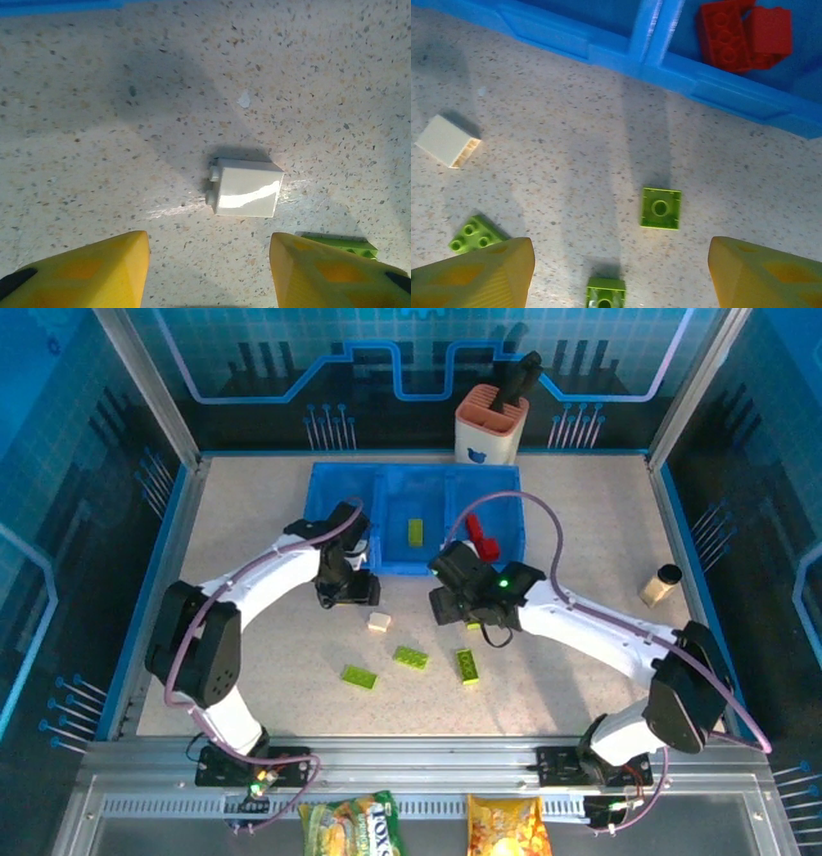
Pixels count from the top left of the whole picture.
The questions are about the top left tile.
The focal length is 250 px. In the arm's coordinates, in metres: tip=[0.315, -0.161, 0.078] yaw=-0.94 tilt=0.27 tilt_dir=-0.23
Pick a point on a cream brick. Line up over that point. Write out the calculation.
Cream brick: at (247, 187)
Spot straight below the gripper: (187, 177)
Gap right in the image ~ 0.033 m
Gap up in the image ~ -0.002 m
Image right, in the arm's axes = (cos(yaw), sin(yaw)) = (cos(-0.94), sin(-0.94)) = (0.590, -0.808)
Image up, in the arm's axes = (-sin(yaw), cos(yaw)) = (0.808, 0.590)
Move = gap right * image right + gap up * image up = 0.033 * (0.590, -0.808) + (-0.002) * (0.808, 0.590) = (0.018, -0.028) m
Target = tip + move = (0.315, -0.161) + (0.018, -0.028) = (0.333, -0.189) m
Length of the move = sqrt(0.018**2 + (-0.028)**2) = 0.033 m
Lined up to begin with (within 0.02 m)? 0.033 >= 0.02, so no
